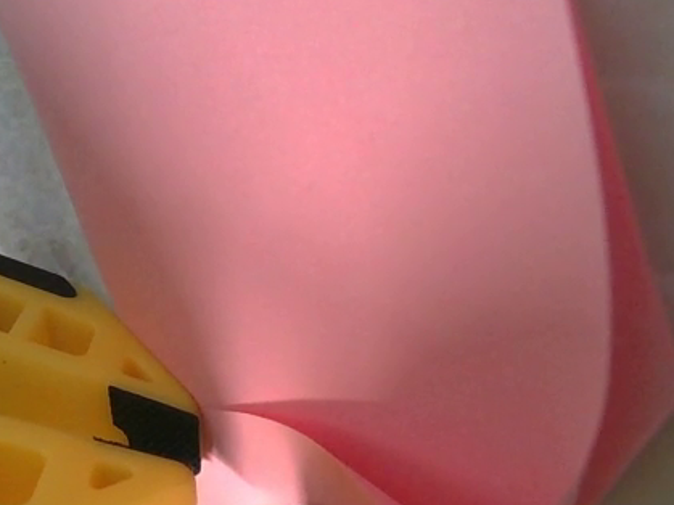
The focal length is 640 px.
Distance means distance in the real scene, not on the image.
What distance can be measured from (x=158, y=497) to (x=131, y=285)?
0.130 ft

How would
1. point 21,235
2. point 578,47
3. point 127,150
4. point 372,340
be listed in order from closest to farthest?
point 578,47 < point 372,340 < point 127,150 < point 21,235

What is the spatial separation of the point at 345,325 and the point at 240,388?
2.9 centimetres

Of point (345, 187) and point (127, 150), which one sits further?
point (127, 150)

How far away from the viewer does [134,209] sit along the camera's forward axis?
0.103 m

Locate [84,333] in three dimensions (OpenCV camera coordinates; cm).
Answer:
(-4.6, 1.5, 11.2)

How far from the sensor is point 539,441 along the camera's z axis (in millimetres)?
60

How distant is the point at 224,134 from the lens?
0.264 feet

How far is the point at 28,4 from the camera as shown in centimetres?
10.8

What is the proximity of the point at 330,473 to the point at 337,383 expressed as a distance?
0.050 feet

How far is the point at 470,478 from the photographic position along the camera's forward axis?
0.220 ft

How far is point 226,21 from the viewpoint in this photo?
0.245 ft

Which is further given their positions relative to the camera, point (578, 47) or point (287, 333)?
point (287, 333)

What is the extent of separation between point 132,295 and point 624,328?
8.5cm

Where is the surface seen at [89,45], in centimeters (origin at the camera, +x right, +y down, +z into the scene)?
(-3.8, -3.2, 9.8)

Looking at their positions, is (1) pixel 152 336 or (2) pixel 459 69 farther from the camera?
(1) pixel 152 336

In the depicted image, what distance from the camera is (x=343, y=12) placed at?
0.062 m

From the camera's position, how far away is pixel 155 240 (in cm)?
10.0

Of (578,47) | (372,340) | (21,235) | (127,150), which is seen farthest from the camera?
(21,235)

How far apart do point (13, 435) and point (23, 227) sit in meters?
0.074

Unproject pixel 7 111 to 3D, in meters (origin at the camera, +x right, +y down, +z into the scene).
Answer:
(-0.069, -0.029, 0.129)

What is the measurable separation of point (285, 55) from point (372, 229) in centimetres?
2.1

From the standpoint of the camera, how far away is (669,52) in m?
0.045
